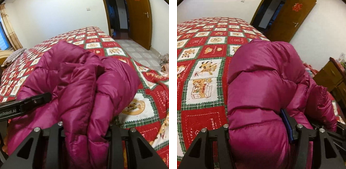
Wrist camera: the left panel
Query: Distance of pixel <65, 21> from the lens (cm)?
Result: 138.1cm
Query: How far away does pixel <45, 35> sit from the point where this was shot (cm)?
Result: 154.8cm
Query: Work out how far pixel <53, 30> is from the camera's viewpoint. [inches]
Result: 58.9in
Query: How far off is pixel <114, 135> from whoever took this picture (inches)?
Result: 2.3in
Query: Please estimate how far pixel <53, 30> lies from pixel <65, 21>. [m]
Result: 0.363m
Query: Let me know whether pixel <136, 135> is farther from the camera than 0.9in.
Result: yes
